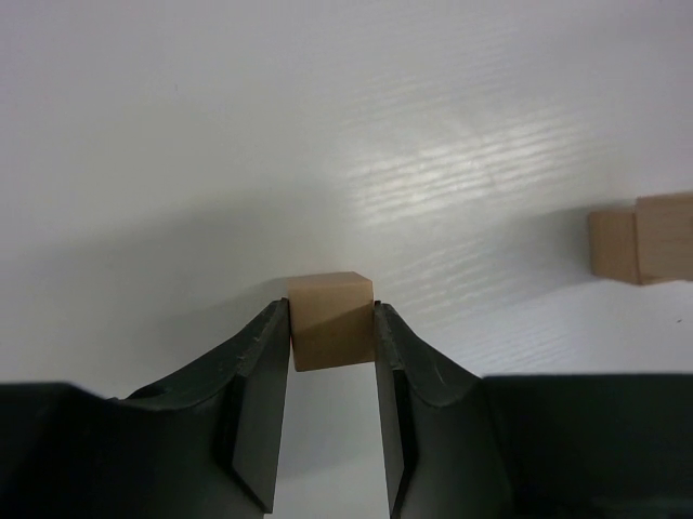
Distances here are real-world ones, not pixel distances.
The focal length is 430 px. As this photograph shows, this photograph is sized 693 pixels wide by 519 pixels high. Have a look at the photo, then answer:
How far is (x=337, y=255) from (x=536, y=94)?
113 mm

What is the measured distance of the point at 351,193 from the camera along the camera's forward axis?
184 millimetres

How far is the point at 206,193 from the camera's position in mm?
180

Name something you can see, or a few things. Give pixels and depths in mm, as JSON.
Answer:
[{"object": "wood block", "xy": [330, 320], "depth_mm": 143}]

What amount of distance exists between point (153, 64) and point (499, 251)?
0.554ft

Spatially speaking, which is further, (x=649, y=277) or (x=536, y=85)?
(x=536, y=85)

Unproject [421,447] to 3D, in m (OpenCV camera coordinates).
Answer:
(0.010, 0.025, 0.057)

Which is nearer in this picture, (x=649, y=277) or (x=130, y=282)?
(x=649, y=277)

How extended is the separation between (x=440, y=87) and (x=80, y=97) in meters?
0.151

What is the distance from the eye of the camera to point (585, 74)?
0.186 metres

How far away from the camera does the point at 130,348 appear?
0.184 m

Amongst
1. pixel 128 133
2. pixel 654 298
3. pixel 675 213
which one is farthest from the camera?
pixel 654 298

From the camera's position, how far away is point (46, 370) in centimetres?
18.3

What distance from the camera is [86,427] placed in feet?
0.133

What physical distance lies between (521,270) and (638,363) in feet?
0.245

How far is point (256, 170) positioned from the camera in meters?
0.181

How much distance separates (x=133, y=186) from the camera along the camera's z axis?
178 millimetres

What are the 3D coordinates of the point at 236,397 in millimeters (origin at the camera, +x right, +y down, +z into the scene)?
(-22, 26, 80)
